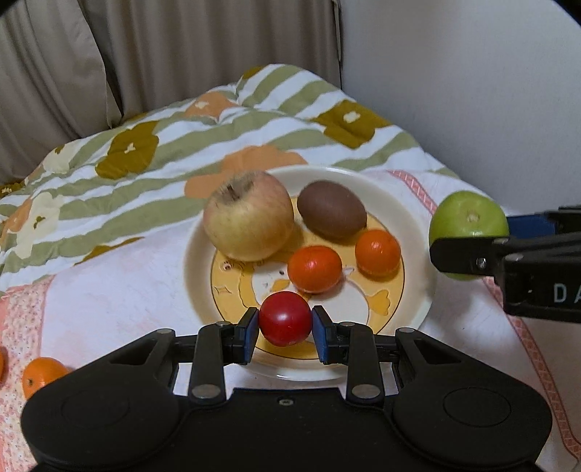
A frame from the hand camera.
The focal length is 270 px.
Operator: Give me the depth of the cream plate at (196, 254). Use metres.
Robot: Around 0.22m.
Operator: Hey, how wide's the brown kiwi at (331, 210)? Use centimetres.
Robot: Around 5cm.
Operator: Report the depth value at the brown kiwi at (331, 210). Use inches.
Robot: Around 9in.
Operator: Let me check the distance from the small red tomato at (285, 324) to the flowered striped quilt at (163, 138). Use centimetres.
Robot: Around 75cm.
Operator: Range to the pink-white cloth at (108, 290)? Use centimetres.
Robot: Around 23cm.
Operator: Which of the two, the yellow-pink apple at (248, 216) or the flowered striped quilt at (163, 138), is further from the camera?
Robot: The flowered striped quilt.
